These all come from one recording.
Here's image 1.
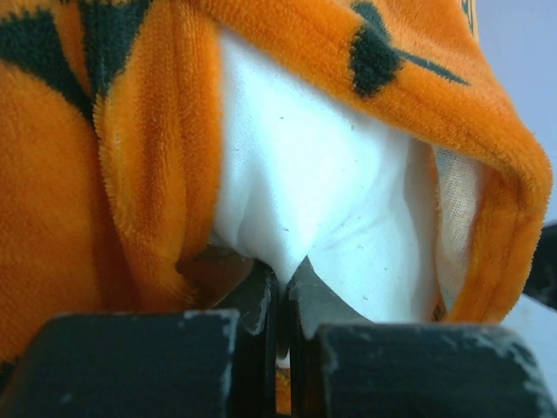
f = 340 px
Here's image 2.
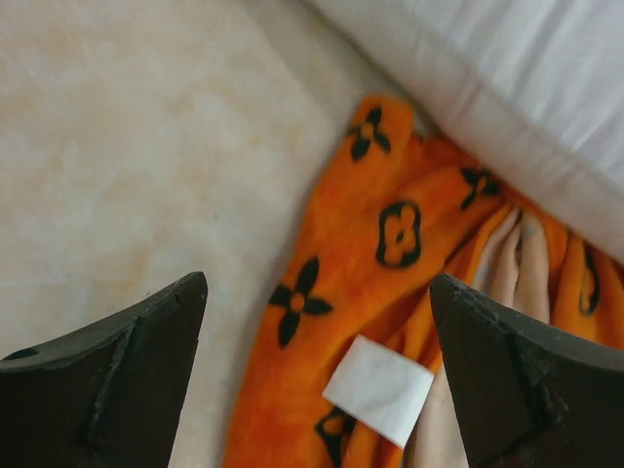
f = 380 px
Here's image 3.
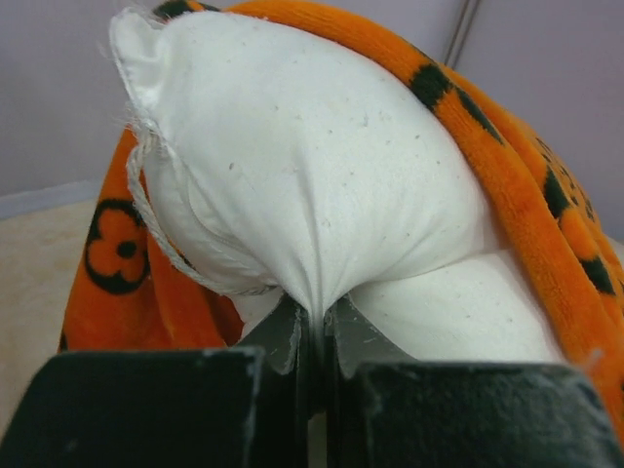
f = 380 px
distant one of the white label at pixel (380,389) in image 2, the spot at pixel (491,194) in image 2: The spot at pixel (491,194) in image 2
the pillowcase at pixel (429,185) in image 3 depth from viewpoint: 13 cm
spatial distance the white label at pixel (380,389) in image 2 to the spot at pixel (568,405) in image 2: 19 cm
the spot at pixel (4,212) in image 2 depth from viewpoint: 22 cm
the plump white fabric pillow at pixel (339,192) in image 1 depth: 13 cm
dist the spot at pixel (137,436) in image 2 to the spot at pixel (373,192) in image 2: 24 cm
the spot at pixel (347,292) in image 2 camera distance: 26 cm
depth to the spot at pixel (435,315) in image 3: 14 cm
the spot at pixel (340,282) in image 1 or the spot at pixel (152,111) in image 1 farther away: The spot at pixel (340,282) in image 1
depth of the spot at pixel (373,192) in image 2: 30 cm
